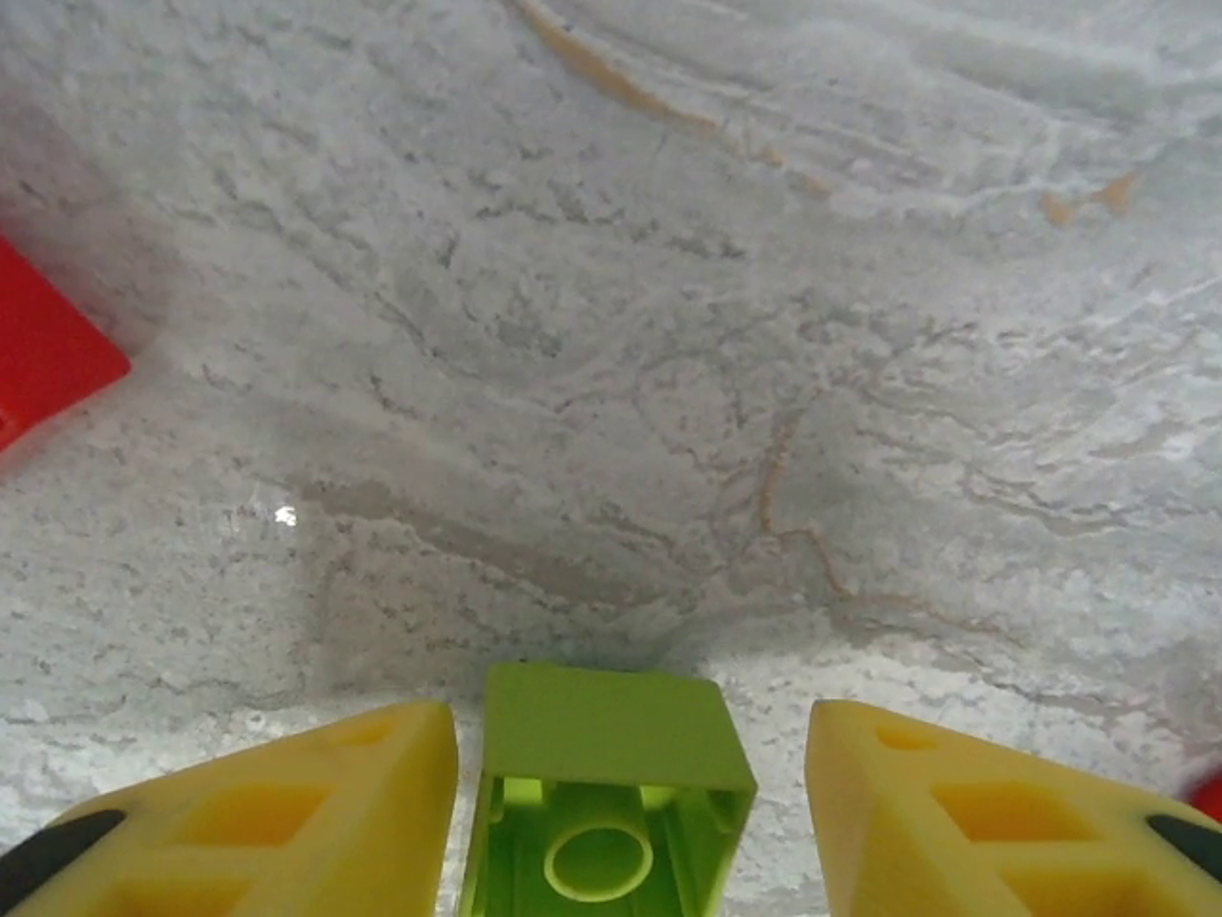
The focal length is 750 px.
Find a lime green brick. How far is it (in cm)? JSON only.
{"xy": [611, 805], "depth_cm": 8.7}
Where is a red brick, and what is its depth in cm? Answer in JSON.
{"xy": [39, 363], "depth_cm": 6.6}
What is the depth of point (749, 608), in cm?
10.5
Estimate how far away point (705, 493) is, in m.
0.098
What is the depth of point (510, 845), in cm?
9.4
